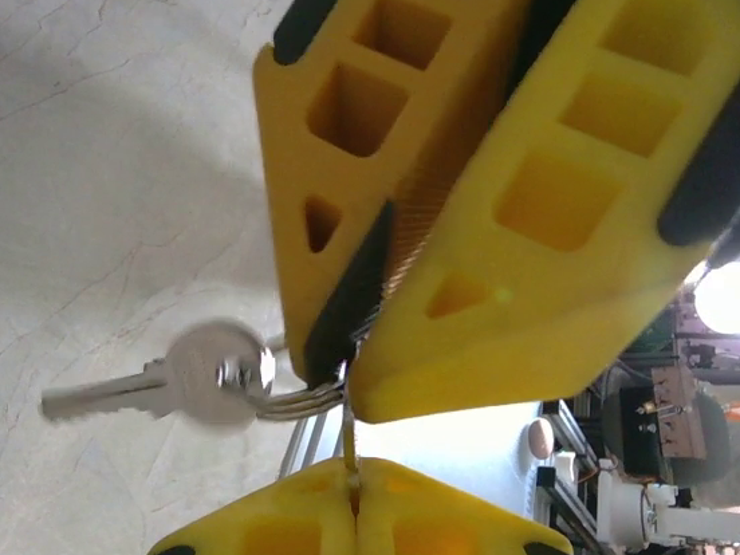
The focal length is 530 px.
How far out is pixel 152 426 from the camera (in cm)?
27.0

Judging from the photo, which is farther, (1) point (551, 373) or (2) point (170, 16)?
(2) point (170, 16)

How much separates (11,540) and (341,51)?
9.72 inches

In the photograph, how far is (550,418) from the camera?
32.72 inches

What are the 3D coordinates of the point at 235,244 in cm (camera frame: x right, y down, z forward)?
(-8.6, -2.1, 33.5)

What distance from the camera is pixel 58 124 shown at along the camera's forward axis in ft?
0.81

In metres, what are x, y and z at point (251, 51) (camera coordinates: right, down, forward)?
(-0.083, -0.158, 0.369)

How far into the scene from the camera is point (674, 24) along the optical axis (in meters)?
0.06

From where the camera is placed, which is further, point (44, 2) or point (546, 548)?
point (44, 2)

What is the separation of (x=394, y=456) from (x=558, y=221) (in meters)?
0.44

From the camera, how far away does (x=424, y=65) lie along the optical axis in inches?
2.67

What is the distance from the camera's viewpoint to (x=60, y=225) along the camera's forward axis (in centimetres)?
24.3

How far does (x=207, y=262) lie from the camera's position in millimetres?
314

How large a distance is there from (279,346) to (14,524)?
0.18 m

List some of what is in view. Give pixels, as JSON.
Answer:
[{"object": "wire key ring", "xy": [299, 398]}, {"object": "silvery key", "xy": [185, 373]}]

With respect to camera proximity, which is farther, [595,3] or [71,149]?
[71,149]

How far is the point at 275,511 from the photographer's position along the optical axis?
7.0 cm

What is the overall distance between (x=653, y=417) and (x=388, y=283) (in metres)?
1.67
